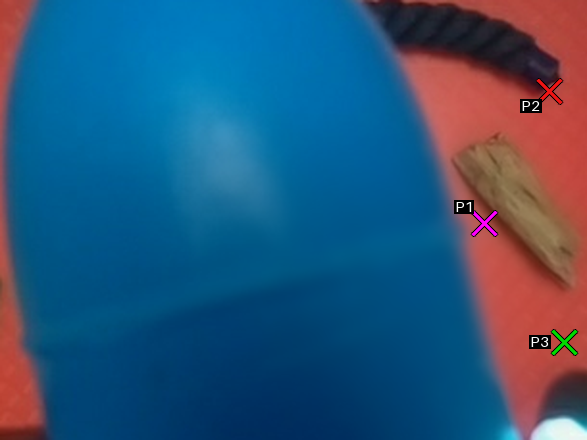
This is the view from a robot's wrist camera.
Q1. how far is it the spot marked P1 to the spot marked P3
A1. Around 58 mm, point to point.

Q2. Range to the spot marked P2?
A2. Estimated at 246 mm.

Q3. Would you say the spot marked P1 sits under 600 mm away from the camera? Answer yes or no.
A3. yes

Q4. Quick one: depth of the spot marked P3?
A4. 247 mm, roughly.

